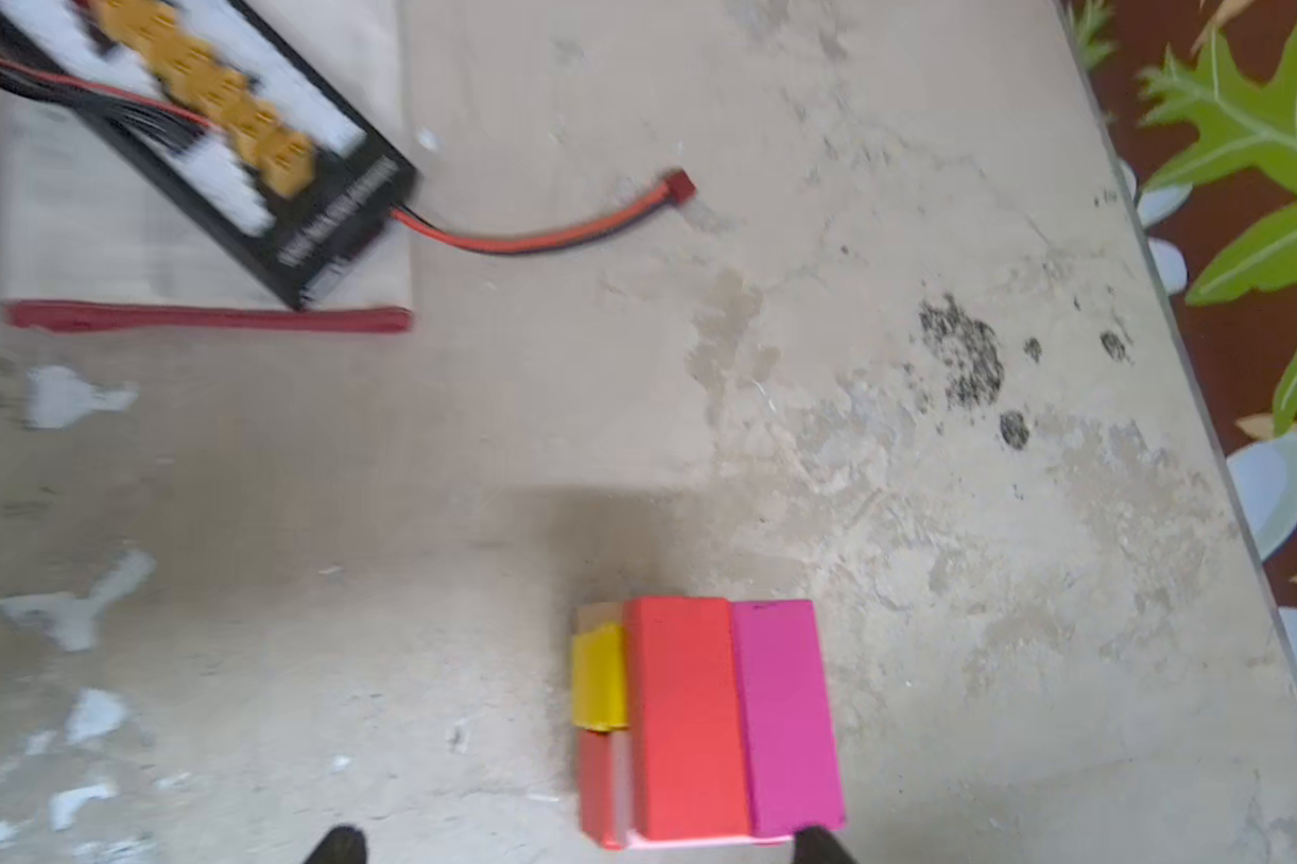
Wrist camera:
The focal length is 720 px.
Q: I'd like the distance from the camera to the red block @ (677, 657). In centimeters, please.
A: 20.4cm
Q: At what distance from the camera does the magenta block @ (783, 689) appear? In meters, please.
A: 0.209m
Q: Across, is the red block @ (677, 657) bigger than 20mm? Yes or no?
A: yes
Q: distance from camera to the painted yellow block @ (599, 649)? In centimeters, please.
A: 22.3cm
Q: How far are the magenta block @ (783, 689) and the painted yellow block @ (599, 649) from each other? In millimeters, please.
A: 56mm
